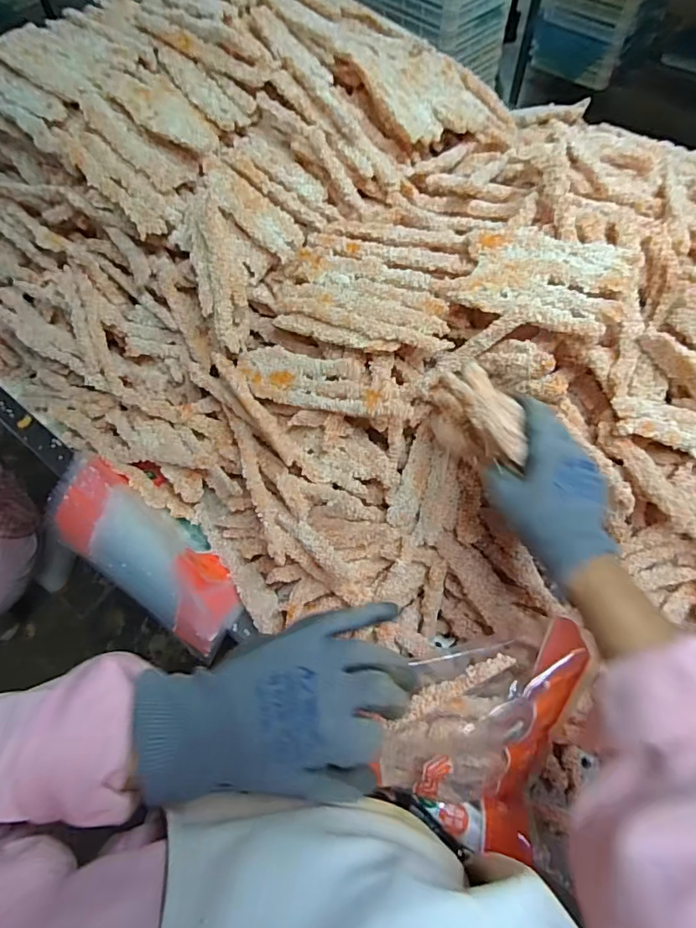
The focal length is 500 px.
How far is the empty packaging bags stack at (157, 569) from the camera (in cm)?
50.7
